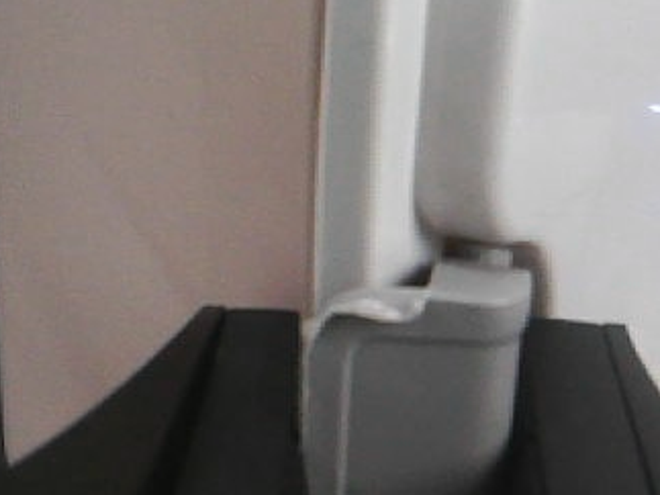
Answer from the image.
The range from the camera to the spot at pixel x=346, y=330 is 10.4cm.
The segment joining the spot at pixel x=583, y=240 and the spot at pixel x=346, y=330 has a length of 4.0cm.
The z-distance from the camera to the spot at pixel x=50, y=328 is 17.6cm.
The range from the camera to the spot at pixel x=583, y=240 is 12.7cm.
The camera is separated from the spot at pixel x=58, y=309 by 17.1cm.
